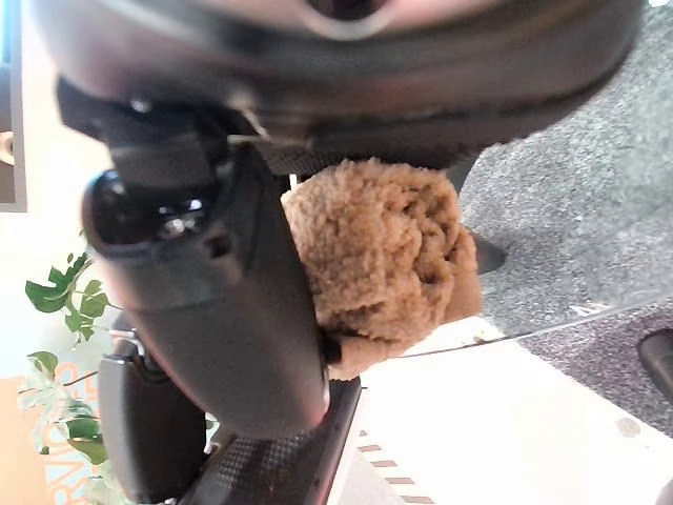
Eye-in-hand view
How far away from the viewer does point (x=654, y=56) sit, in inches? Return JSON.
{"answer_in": 15.5}
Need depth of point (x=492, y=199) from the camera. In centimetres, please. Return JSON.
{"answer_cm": 58.4}
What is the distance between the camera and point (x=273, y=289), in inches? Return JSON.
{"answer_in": 2.5}
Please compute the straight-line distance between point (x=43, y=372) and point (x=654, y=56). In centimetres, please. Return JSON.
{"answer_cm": 132.9}
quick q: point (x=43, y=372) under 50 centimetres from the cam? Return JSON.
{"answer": false}
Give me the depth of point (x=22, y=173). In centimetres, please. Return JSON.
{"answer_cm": 104.3}
